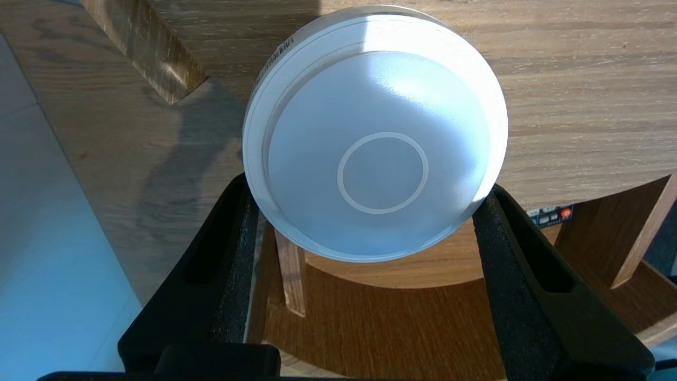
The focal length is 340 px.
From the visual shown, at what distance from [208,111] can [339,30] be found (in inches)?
26.73

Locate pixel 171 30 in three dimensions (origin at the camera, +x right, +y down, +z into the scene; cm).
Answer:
(-6.6, -6.4, 13.3)

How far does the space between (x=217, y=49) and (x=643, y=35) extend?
0.616ft

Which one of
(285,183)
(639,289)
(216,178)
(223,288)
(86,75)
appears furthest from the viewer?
(216,178)

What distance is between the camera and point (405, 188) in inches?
4.01

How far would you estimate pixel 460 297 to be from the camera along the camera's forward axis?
0.329 m

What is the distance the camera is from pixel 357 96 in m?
0.088

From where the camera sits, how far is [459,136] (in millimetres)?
96

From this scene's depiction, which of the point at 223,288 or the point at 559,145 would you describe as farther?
the point at 559,145

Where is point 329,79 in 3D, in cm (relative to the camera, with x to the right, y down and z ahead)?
(-0.2, -2.9, 8.6)

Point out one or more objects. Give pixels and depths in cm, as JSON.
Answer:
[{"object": "white round disc", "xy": [375, 132], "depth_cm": 9.3}]

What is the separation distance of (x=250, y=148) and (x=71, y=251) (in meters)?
0.820

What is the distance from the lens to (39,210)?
644 millimetres

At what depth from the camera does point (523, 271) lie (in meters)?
0.082

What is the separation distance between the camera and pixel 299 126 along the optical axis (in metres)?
0.092

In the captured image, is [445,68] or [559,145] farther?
[559,145]

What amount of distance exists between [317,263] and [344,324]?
2.47 inches

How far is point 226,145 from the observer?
735 mm
